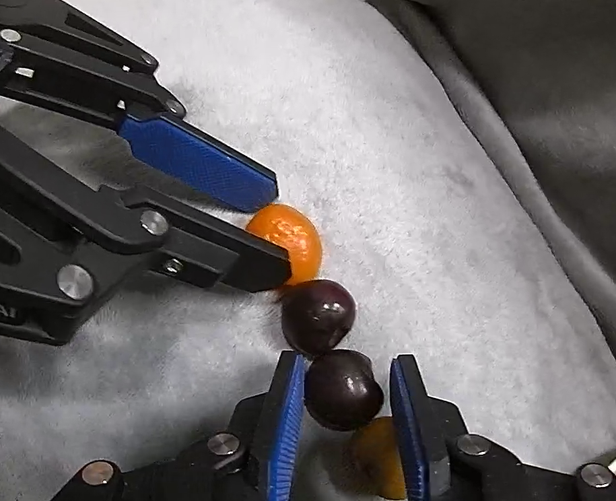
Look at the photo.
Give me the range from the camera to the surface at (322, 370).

4.7 inches

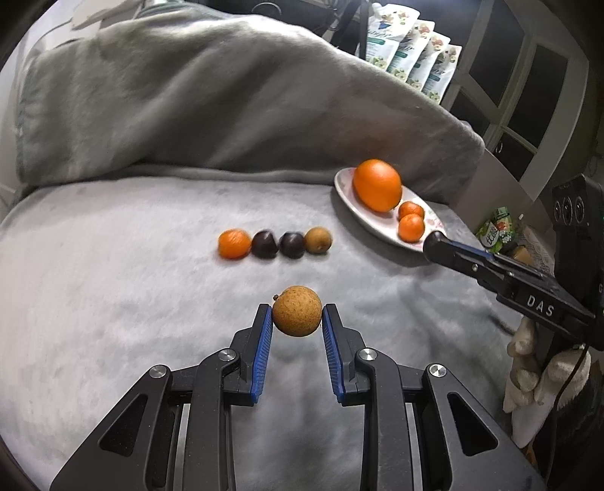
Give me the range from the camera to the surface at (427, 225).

12.2 inches

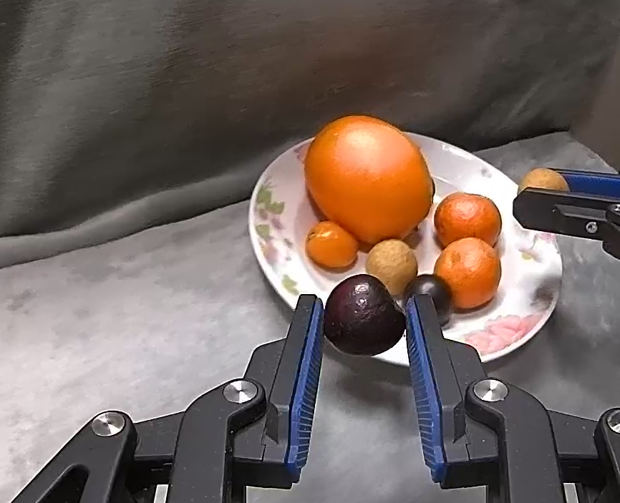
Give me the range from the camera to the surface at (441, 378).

3.3 inches

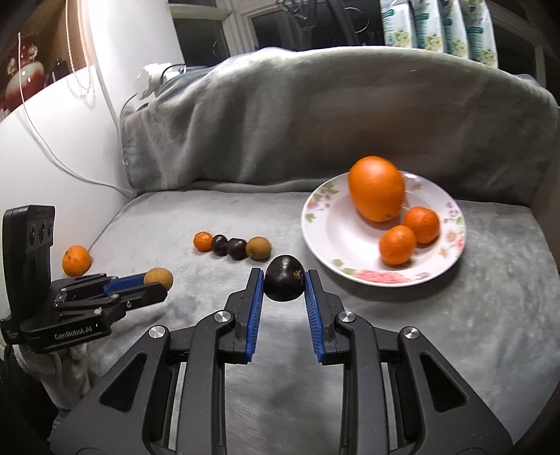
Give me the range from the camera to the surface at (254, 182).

14.0 inches

